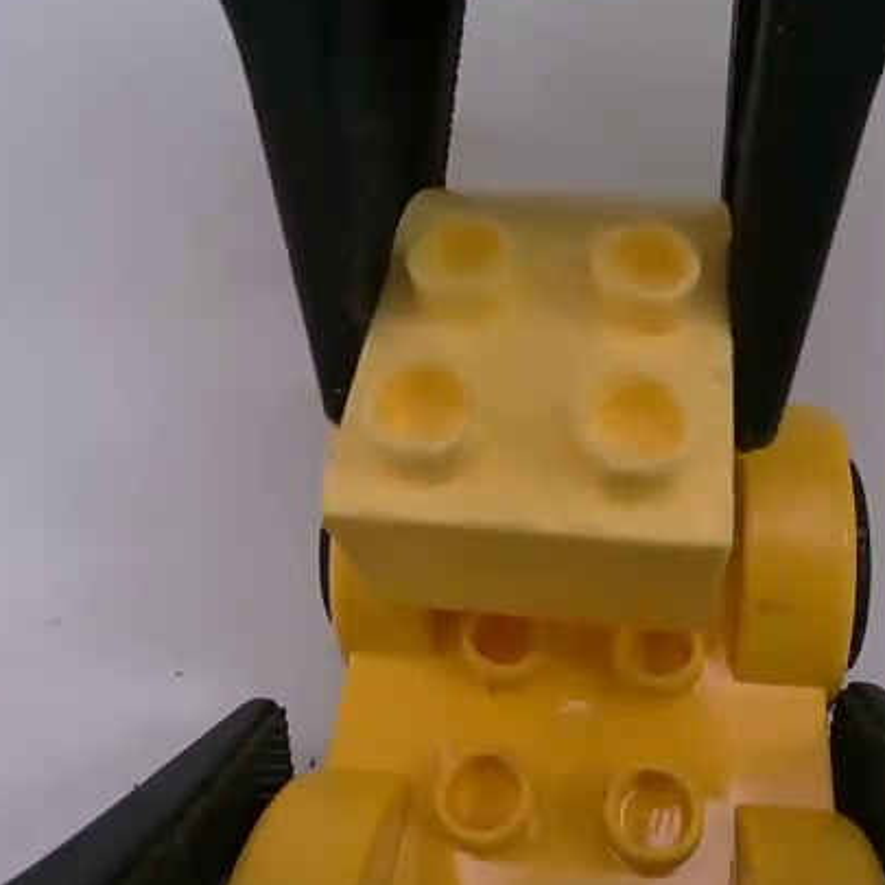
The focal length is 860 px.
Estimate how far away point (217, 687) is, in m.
0.11
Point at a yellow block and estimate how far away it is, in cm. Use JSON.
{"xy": [529, 462], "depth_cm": 6.8}
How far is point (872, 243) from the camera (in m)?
0.16
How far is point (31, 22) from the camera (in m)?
0.22
